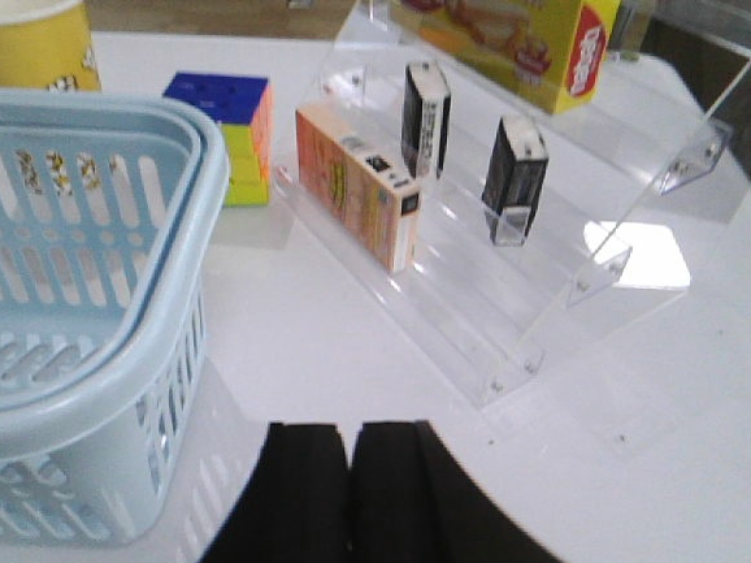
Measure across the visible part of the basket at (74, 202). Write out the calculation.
Physical span ≈ 25.5 cm
Edge pixels: (77, 94), (77, 544)
Span in the image = 544 - 94 = 450 px
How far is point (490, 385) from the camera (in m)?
0.416
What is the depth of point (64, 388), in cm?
22.8
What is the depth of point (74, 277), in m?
0.451
